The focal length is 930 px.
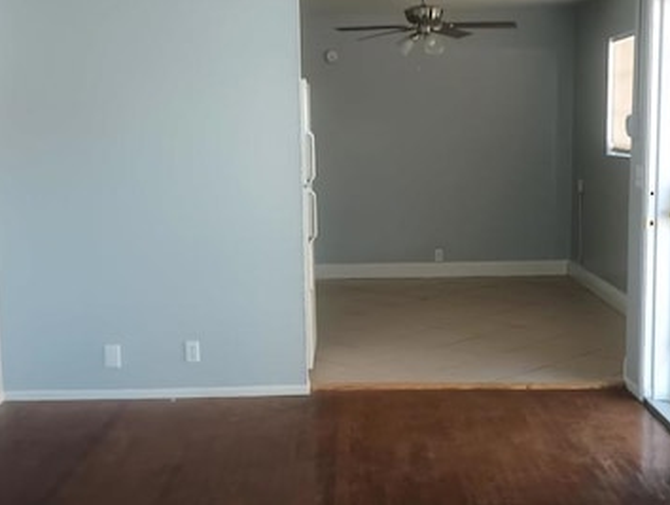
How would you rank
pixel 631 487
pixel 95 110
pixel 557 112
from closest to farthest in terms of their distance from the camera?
pixel 631 487 → pixel 95 110 → pixel 557 112

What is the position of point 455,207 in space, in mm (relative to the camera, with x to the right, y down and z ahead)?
(1126, -424, 8714)

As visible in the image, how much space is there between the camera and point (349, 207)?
345 inches

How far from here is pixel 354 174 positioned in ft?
28.6

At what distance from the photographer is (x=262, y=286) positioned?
494 centimetres

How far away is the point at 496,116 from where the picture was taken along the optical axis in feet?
28.2

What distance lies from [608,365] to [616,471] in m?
1.76

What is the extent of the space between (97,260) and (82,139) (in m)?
0.64

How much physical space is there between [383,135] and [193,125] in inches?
157

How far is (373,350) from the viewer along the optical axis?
236 inches

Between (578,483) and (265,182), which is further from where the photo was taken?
(265,182)

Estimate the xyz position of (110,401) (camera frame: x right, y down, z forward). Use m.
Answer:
(-1.21, 0.81, 4.98)

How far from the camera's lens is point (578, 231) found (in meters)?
8.50

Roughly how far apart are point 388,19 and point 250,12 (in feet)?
12.7

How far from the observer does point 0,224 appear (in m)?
4.94

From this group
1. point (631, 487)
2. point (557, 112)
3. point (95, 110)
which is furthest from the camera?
point (557, 112)

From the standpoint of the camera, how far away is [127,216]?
16.1 feet

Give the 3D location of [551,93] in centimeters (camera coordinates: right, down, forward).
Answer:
(198, -145, 855)

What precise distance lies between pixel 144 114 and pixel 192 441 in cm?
172

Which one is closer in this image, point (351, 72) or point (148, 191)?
point (148, 191)

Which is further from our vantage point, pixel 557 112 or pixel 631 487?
pixel 557 112

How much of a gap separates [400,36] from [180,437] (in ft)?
17.0

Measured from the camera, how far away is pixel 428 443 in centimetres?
423
